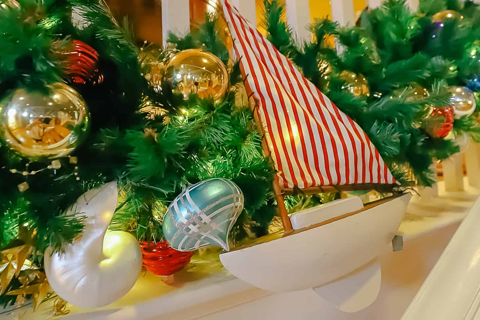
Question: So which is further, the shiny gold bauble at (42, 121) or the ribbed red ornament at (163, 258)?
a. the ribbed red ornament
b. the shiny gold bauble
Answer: a

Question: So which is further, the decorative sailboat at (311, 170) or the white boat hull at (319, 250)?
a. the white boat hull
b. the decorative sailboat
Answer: b

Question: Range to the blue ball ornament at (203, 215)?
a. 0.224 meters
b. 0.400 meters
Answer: b

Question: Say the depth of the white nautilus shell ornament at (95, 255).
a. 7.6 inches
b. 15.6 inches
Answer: b

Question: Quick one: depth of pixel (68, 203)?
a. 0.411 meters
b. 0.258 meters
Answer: a

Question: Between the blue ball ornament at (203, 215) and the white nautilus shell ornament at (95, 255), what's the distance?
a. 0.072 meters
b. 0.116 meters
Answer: b

